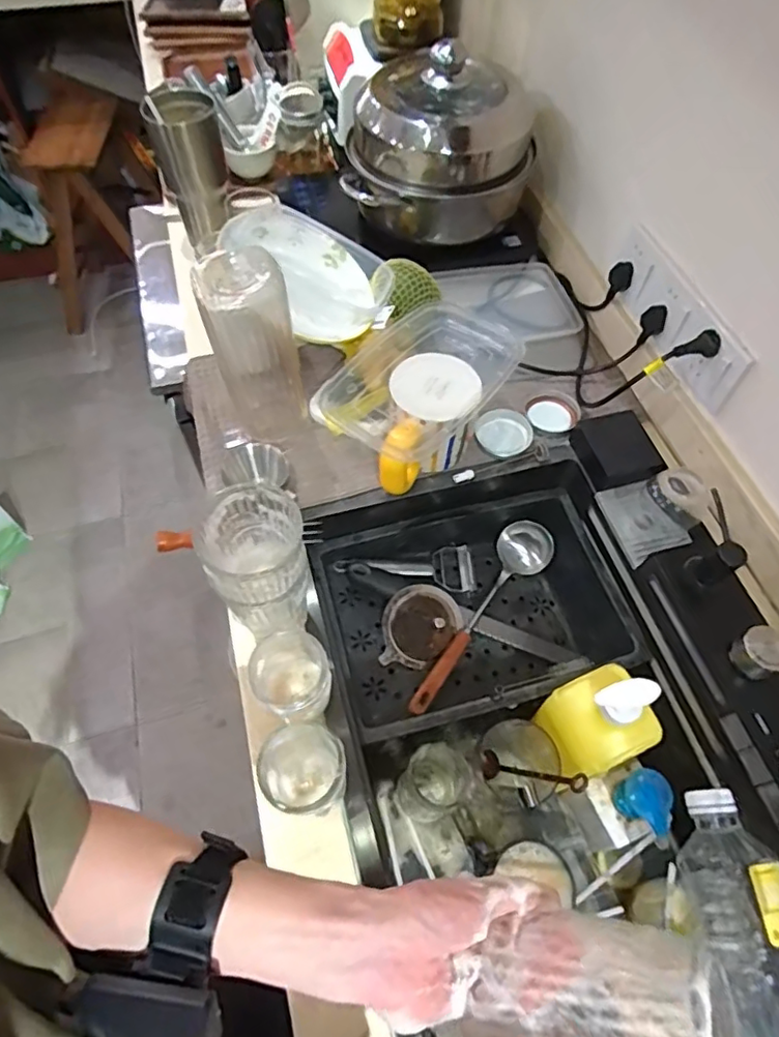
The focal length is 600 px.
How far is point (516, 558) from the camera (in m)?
0.693
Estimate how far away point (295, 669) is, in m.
0.495
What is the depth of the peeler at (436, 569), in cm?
74.1
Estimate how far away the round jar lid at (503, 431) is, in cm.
73.3
